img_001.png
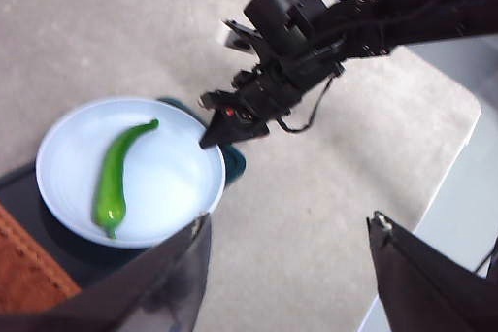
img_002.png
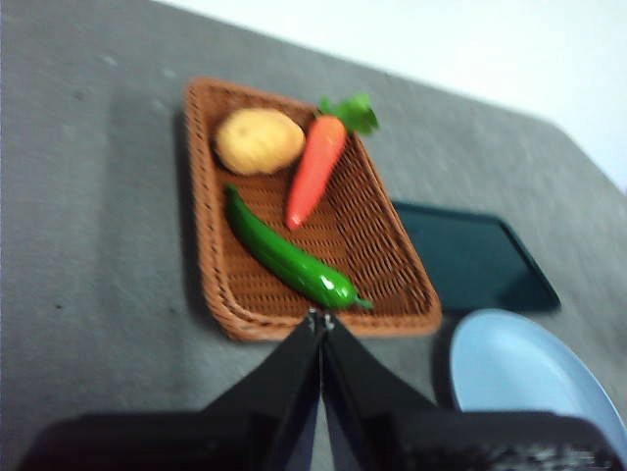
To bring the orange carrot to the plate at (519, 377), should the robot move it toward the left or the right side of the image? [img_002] right
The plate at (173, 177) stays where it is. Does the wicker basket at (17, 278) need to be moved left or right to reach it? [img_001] right
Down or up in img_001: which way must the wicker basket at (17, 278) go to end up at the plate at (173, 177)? up
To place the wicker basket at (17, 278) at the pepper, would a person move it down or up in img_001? up
